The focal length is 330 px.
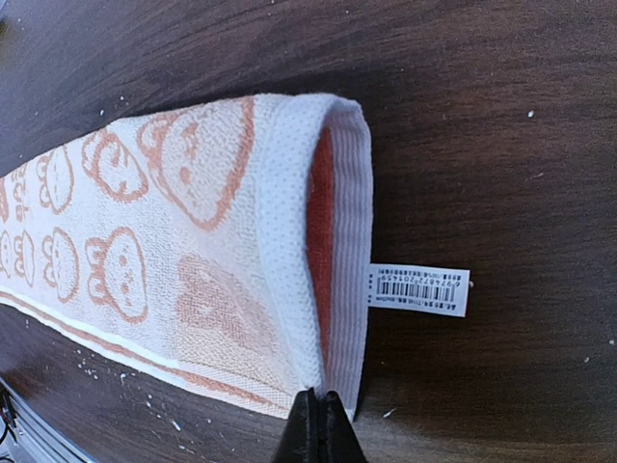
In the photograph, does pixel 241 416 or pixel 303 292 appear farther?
pixel 241 416

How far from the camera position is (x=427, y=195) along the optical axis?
10.2 centimetres

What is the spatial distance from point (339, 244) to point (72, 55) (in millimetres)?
255

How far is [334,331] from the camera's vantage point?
0.11 metres

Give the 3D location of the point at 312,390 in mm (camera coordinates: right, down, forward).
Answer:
(0, 47, 89)

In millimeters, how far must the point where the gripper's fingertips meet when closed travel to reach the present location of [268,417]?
50

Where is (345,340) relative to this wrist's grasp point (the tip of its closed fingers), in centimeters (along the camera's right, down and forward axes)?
(0.9, -1.7, 1.5)

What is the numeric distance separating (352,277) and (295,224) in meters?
0.03

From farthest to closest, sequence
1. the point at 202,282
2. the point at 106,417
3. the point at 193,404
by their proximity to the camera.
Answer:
the point at 106,417, the point at 193,404, the point at 202,282

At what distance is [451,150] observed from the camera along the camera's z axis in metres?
0.10

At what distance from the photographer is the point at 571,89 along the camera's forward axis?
81 mm

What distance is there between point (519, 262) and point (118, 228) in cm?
17.2

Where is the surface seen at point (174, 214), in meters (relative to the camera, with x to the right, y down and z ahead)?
(-0.055, -0.006, 0.123)

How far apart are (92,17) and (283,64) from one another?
0.20m

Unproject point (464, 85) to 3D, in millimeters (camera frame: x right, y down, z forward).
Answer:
(51, -49, 95)

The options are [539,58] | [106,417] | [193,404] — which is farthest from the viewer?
[106,417]

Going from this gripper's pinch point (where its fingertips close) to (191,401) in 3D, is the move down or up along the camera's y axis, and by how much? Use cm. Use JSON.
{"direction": "down", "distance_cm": 3.4}

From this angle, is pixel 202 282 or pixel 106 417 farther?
pixel 106 417

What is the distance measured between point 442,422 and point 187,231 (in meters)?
0.12

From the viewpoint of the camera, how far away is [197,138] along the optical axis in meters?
0.11

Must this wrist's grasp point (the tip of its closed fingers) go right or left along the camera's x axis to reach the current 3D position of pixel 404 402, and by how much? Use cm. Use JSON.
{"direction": "right", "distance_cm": 3.2}

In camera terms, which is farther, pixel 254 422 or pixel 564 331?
pixel 254 422

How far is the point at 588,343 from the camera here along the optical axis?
8.1cm

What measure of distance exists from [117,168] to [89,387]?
170 mm

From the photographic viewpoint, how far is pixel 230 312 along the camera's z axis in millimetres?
118

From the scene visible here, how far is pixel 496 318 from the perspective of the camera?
9.4 cm

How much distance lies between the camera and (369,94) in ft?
0.35
